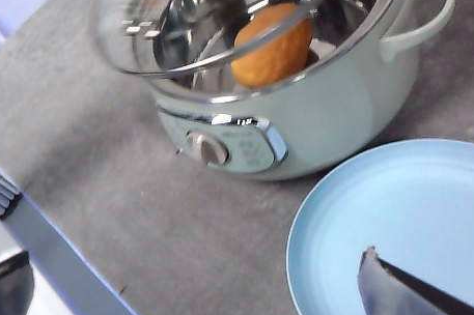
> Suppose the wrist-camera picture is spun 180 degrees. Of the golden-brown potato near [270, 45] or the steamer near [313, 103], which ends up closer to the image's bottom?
the golden-brown potato
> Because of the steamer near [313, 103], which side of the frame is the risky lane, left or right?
right
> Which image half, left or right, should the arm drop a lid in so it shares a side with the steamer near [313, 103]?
right
